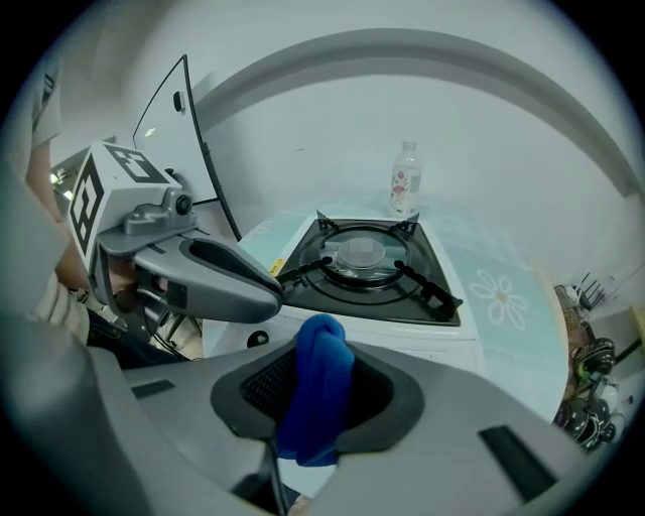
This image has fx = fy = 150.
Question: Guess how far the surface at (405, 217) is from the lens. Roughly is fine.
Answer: Approximately 42 cm.

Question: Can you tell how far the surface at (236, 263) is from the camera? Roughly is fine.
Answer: Approximately 12 cm.

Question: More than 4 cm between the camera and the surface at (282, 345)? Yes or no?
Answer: Yes.

